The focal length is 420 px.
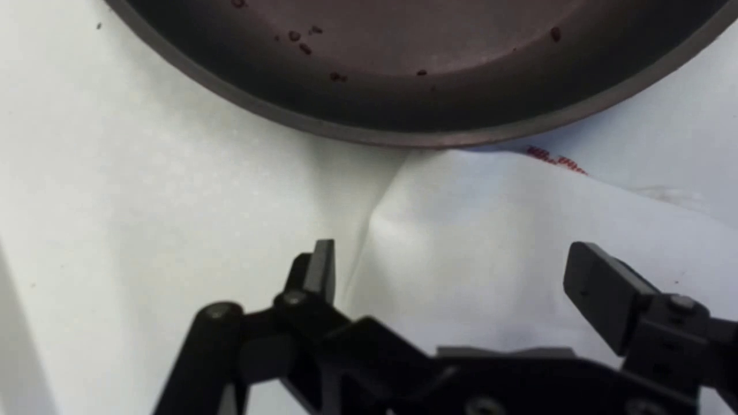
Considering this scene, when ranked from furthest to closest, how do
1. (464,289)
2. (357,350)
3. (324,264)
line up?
(464,289) → (324,264) → (357,350)

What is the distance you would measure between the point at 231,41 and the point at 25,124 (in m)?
0.125

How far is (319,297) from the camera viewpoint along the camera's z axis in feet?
0.380

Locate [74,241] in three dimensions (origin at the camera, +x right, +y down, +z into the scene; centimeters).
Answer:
(-15.8, 1.8, 22.8)

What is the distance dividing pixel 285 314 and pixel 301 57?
15.1cm

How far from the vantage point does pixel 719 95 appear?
21.3 cm

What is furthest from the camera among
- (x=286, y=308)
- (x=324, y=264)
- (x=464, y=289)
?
(x=464, y=289)

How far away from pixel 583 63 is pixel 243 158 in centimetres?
17.0

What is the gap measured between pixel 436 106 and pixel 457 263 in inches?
2.97

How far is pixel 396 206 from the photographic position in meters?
0.201

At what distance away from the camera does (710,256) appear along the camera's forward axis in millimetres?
192

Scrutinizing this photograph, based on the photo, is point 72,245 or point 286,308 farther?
point 72,245

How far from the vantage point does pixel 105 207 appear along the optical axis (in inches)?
8.93

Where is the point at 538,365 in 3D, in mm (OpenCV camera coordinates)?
(38, 35, 94)

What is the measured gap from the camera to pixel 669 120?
21.4 cm

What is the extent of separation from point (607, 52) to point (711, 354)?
0.128m

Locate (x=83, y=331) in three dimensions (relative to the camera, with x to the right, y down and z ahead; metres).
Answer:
(-0.154, 0.066, 0.228)

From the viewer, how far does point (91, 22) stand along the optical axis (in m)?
0.226

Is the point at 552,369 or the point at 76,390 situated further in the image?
the point at 76,390

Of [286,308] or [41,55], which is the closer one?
[286,308]

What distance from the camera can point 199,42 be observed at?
18.9 cm

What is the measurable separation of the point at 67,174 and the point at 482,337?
23.3 cm

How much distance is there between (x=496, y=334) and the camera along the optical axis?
205 millimetres
